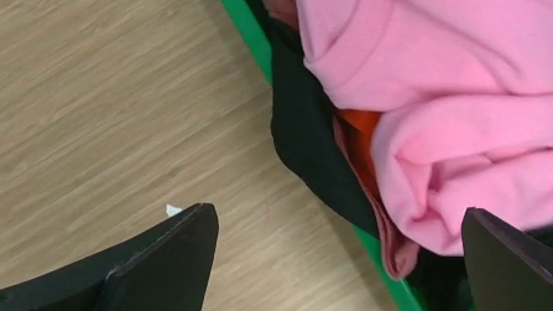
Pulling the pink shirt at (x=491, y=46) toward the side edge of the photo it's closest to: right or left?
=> right
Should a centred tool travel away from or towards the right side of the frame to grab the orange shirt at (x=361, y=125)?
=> towards
